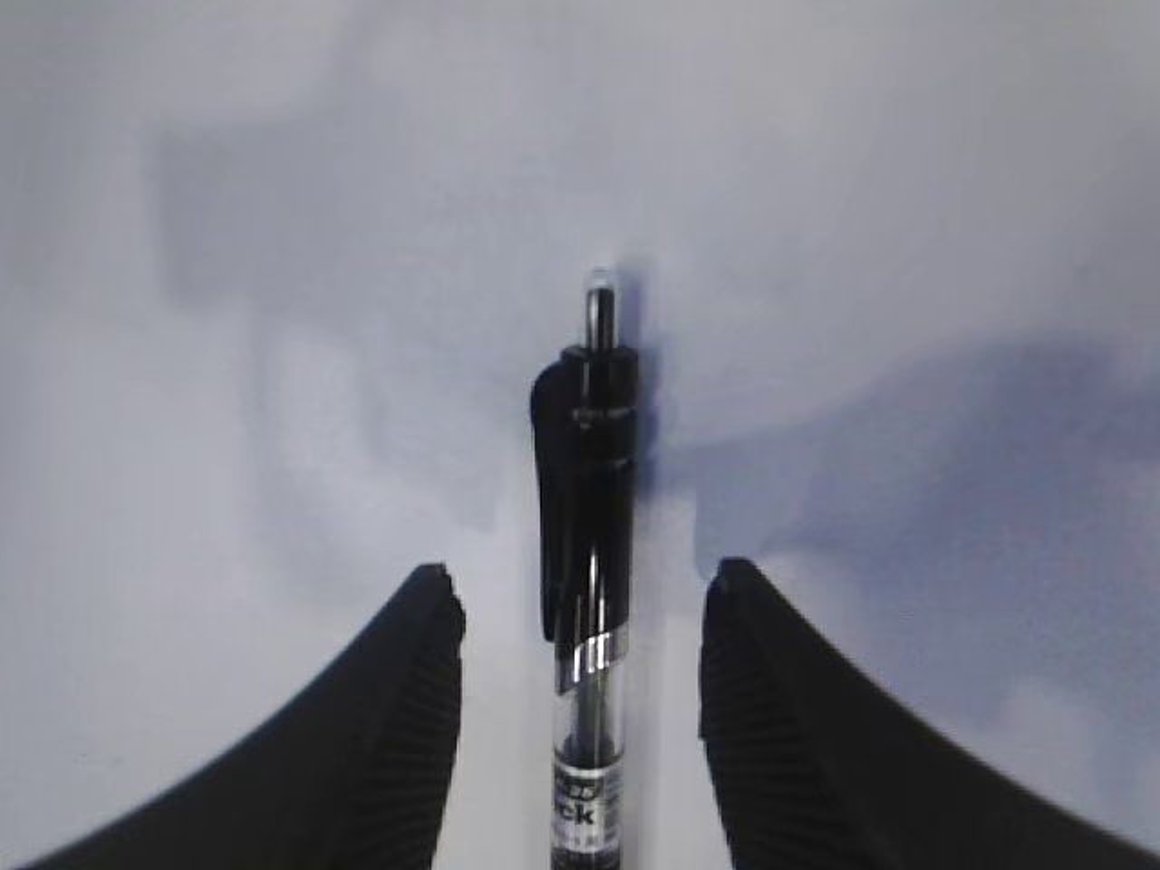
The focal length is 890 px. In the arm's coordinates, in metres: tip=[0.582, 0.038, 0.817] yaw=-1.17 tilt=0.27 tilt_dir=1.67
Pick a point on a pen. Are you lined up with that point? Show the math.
Pen: pixel (588, 597)
Spot straight below the gripper: (593, 546)
Error right in the image ≈ 0.000 m
Error up in the image ≈ -0.009 m
Image right, in the arm's axes = (cos(yaw), sin(yaw)) = (cos(-1.17), sin(-1.17)) = (0.390, -0.921)
Image up, in the arm's axes = (-sin(yaw), cos(yaw)) = (0.921, 0.390)
Move = error right × image right + error up × image up = 0.000 × (0.390, -0.921) + (-0.009) × (0.921, 0.390) = (-0.008, -0.004) m
Goal = tip + move = (0.582, 0.038) + (-0.008, -0.004) = (0.574, 0.034) m
Distance to move = √((-0.008)² + (-0.004)²) = 0.009 m
Lined up (within 0.02 m)? 0.009 < 0.02, so yes
